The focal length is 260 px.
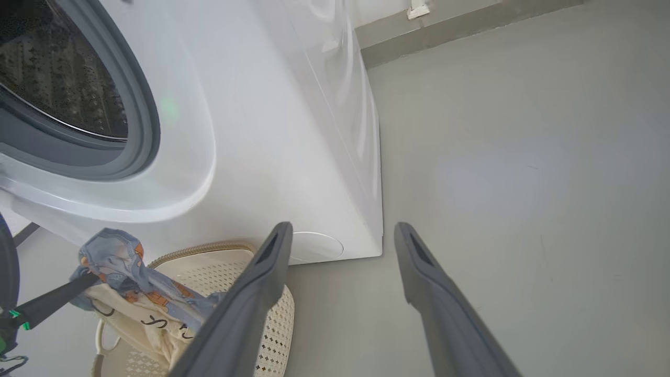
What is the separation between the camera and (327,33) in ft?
0.992

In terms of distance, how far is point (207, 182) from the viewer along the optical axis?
317mm

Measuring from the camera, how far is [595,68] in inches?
20.78

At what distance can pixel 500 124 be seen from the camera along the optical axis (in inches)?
21.07

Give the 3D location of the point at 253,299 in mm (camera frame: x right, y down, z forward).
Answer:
(-22, 30, 69)

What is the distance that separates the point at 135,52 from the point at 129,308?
0.278 m

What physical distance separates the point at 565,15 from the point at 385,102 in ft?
1.804

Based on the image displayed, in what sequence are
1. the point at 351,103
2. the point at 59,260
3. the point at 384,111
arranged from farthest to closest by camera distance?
the point at 59,260 → the point at 384,111 → the point at 351,103

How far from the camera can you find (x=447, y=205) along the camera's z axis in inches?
18.63

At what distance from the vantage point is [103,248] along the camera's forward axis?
284 mm

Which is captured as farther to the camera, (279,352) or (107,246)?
(279,352)

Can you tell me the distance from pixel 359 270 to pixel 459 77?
0.571 metres

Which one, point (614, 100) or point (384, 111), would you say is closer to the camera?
point (614, 100)

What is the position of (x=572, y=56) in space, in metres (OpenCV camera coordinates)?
(0.556, -0.309, 0.571)

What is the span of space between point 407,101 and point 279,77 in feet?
1.856

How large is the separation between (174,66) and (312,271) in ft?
1.291

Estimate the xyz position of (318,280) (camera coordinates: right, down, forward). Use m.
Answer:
(-0.031, 0.171, 0.475)

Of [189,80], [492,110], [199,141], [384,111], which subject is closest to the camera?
[189,80]

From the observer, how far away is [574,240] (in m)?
0.364

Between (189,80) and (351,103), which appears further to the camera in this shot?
(351,103)

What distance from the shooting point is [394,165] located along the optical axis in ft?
1.890

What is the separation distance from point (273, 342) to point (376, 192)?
0.286 m

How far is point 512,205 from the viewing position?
0.428 m
